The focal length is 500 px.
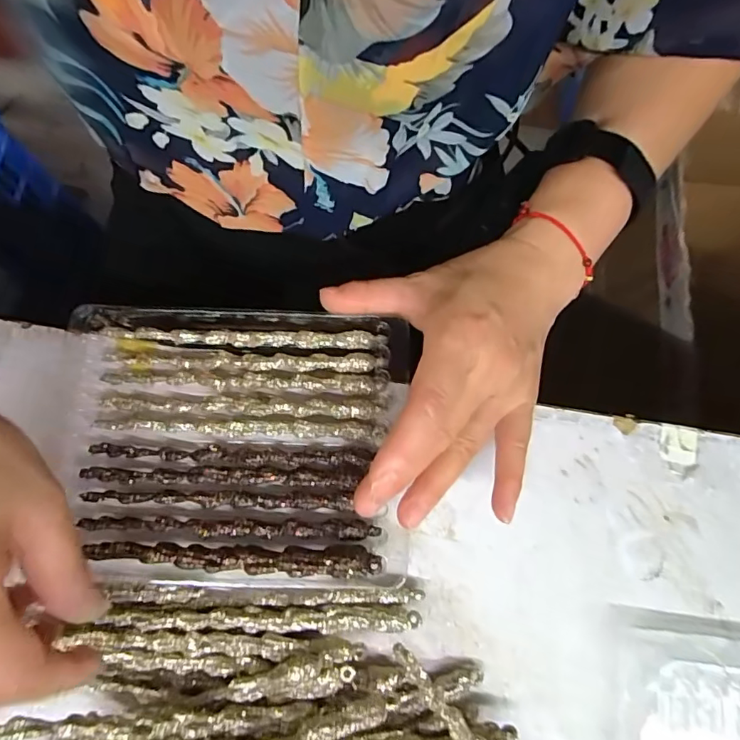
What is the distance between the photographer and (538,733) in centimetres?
24.6

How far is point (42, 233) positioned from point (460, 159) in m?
1.023

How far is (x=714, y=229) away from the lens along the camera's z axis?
2.728ft

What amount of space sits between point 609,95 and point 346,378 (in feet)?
0.780

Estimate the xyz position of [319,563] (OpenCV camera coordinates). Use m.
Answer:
(-0.024, 0.093, 0.238)

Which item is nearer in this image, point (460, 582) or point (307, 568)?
point (307, 568)

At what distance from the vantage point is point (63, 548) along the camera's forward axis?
201 millimetres

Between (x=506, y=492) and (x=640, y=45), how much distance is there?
27.1cm

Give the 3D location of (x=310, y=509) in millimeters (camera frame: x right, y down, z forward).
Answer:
(-31, 73, 262)

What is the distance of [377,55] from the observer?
19.7 centimetres

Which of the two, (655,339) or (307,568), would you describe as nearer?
(307,568)

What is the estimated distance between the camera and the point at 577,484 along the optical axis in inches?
10.75

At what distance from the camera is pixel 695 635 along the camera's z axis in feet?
0.836

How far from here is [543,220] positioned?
0.282m

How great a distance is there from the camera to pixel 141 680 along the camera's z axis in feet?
0.798

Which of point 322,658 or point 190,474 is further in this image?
point 190,474

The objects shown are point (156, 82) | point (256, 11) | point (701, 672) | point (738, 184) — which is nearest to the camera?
point (256, 11)

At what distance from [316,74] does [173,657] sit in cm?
26.8

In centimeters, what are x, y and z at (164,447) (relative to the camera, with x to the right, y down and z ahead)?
(-11.0, 4.2, 26.7)

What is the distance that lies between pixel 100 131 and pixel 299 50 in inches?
5.40

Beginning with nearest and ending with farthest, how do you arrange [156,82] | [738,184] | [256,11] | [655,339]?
[256,11] < [156,82] < [655,339] < [738,184]

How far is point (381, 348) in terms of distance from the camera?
27.5cm

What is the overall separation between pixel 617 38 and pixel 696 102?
0.202ft
